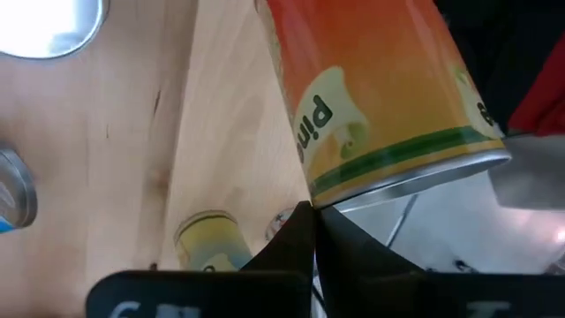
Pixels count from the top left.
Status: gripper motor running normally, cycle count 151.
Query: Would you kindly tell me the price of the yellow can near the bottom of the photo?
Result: I'm sorry, but I can't tell the can's price from the photo.
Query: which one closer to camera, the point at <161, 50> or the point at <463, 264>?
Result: the point at <161, 50>
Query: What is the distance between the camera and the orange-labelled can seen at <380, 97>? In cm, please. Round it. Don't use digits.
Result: eight centimetres
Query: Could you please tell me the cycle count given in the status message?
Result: The cycle count is 151.
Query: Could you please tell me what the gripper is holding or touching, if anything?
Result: An orange and red can
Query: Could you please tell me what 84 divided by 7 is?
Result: It is 12
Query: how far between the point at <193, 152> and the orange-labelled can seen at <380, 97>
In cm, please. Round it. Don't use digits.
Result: twenty centimetres
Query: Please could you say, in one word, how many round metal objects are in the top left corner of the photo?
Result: One
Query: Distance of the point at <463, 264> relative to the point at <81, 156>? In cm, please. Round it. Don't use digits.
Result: three hundred sixty-eight centimetres
